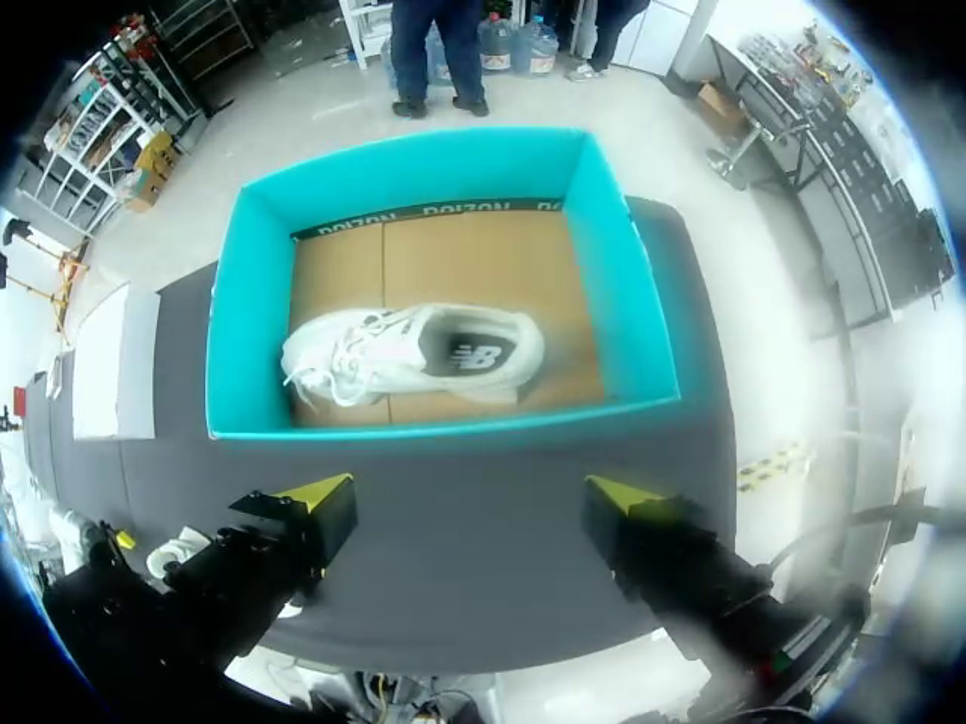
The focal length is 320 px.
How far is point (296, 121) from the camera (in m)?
0.586
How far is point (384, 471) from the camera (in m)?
0.356
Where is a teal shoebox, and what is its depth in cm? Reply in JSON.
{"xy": [444, 172], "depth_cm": 31.8}
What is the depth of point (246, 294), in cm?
28.2
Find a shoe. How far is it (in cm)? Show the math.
Position in the image: (350, 358)
Opposite edges: (411, 308), (413, 391)
Size in the image = sqrt((413 - 411)^2 + (391 - 308)^2) = 83 px
True size: about 7.1 cm
Depth = focal length * true size / size in the image = 320 * 7.1 / 83 = 27.4 cm
